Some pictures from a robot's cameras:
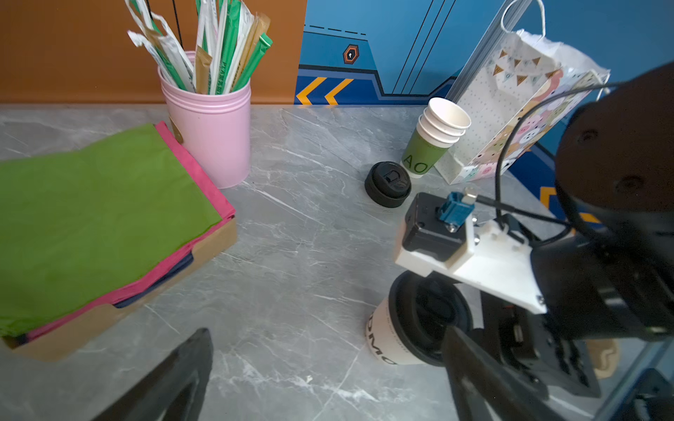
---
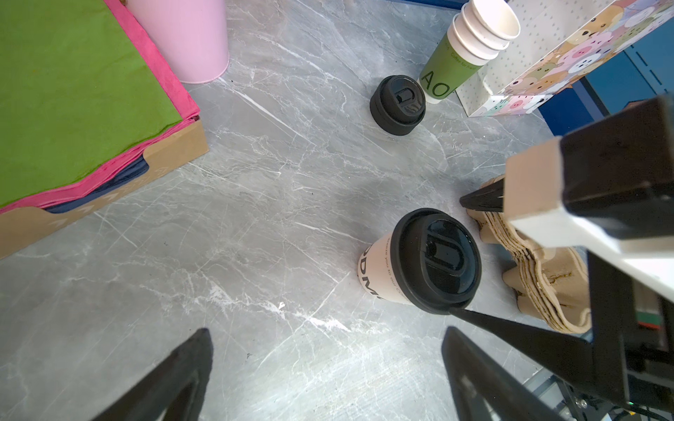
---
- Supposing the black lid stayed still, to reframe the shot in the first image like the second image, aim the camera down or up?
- Down
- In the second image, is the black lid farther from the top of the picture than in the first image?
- No
